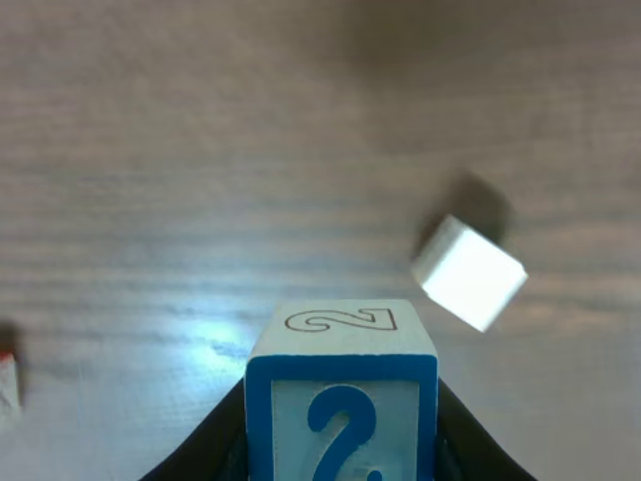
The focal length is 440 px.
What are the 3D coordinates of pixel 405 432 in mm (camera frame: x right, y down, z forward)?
(14, 32, 71)

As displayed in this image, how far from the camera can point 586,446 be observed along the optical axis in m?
0.216

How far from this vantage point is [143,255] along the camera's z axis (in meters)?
0.201

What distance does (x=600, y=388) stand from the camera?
0.208 metres

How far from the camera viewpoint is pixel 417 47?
0.176 metres

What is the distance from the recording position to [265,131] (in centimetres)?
18.6

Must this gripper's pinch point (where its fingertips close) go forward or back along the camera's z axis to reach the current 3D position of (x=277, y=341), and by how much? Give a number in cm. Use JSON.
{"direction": "back", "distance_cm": 2.0}

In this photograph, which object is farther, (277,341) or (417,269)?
(417,269)

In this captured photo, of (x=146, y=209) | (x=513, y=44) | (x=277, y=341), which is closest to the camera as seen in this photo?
(x=277, y=341)

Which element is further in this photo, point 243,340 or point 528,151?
point 243,340

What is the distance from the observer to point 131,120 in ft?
0.616

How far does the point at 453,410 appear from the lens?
73 mm

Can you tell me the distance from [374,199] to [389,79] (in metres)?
0.051

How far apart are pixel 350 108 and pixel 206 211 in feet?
0.254

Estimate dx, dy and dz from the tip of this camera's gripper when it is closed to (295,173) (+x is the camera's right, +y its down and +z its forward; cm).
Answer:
(-1.3, -6.3, 9.5)

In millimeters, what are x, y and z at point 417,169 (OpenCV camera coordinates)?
(42, -31, 187)

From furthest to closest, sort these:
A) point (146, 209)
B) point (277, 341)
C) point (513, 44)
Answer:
point (146, 209) > point (513, 44) > point (277, 341)

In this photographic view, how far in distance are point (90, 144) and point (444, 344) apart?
184 mm

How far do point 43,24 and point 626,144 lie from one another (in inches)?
9.86

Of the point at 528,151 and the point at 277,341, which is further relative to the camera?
the point at 528,151

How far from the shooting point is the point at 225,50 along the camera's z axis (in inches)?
7.07

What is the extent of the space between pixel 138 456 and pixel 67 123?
0.167 meters

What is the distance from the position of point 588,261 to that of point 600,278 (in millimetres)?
11

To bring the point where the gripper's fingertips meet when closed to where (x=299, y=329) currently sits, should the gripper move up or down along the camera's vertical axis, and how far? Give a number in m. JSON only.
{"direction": "up", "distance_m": 0.018}

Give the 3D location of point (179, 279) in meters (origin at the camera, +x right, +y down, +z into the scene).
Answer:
(-0.065, 0.018, 0.203)

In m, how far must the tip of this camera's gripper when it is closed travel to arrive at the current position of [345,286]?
0.107

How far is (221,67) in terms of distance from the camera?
0.181 metres
